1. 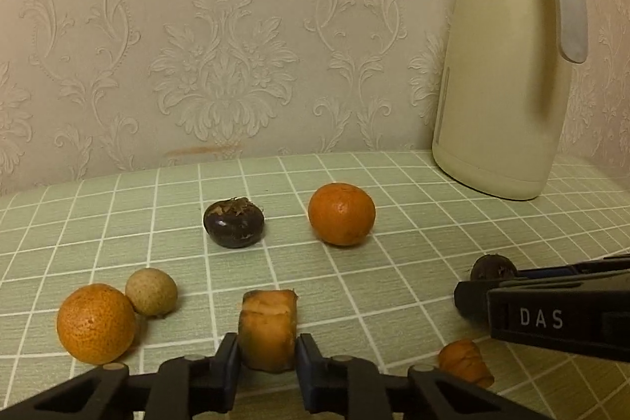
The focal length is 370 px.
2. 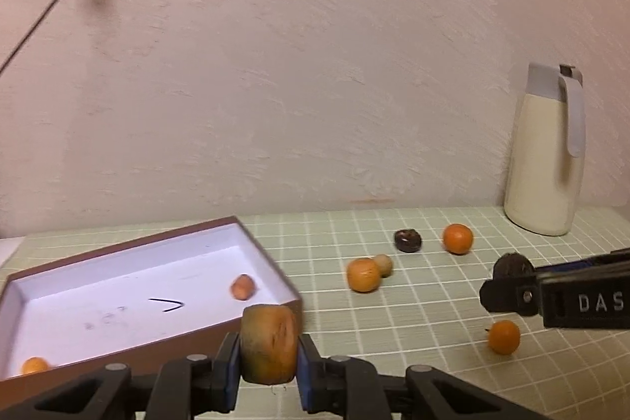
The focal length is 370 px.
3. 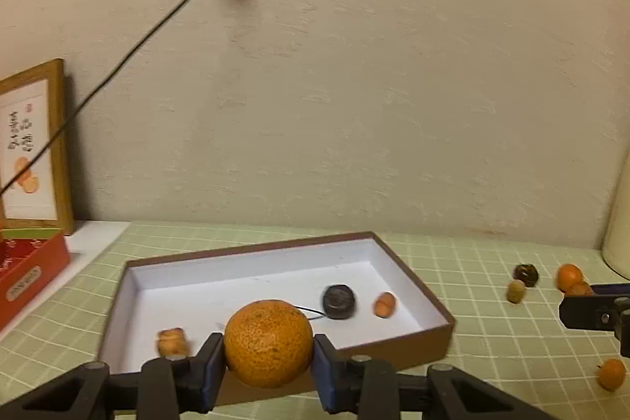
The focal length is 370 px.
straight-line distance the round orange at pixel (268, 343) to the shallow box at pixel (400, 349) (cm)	21.9
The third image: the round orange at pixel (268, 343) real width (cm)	3.4
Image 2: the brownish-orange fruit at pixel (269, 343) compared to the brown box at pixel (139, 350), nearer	brownish-orange fruit
